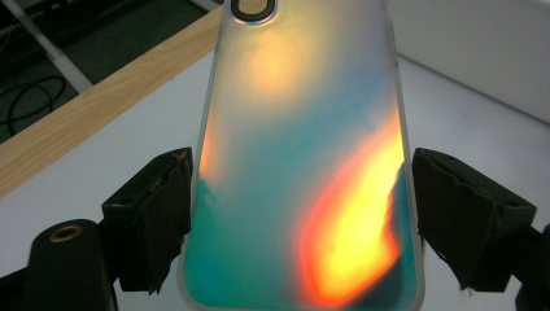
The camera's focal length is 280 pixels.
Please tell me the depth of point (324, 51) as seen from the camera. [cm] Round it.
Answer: 10
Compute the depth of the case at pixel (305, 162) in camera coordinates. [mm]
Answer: 83
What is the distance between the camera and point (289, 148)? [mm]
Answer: 85
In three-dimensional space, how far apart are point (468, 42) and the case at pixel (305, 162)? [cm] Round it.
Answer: 25
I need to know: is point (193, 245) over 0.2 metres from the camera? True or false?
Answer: False
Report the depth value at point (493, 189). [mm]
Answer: 61
